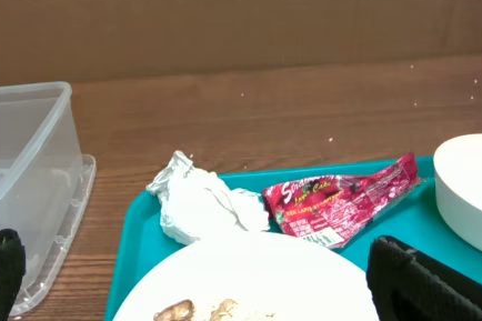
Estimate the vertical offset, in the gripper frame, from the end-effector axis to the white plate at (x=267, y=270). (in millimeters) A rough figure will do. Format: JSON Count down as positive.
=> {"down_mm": 135}
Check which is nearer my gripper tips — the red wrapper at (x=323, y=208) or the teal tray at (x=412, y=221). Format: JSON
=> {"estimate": "red wrapper"}
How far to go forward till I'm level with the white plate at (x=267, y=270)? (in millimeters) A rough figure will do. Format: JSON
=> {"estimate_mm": 113}
